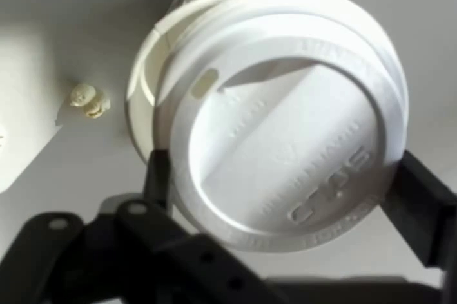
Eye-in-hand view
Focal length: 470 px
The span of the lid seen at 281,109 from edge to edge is 0.081 m.
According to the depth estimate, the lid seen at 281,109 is 0.150 m from the camera.
